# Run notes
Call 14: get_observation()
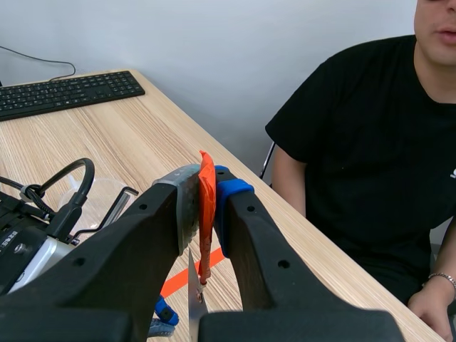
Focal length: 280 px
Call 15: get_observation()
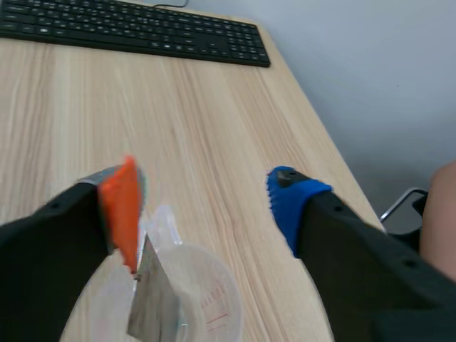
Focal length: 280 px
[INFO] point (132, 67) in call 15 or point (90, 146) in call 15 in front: point (90, 146) in call 15
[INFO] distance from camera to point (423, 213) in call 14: 23 inches
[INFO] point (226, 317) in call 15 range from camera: 7 inches
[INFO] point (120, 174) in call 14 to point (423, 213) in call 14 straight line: 25 inches
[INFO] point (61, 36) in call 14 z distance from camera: 31 inches
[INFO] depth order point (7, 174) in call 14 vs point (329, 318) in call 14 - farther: point (7, 174) in call 14
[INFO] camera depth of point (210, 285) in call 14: 16 inches
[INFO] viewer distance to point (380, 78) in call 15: 23 inches
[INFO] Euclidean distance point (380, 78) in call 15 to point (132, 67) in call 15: 19 inches
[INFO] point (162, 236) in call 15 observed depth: 8 inches
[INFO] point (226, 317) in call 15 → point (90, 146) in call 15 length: 9 inches
